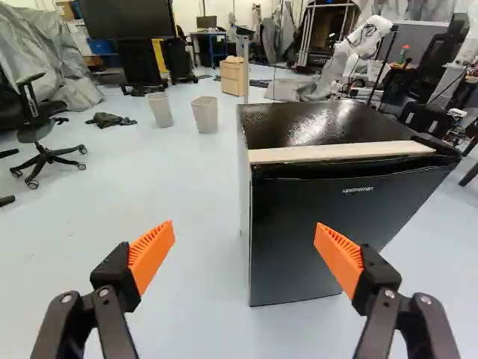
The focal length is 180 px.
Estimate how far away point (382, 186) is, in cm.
39.9
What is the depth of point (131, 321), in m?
0.786
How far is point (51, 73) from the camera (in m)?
2.490
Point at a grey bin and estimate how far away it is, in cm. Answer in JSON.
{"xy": [205, 105], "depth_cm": 202.1}
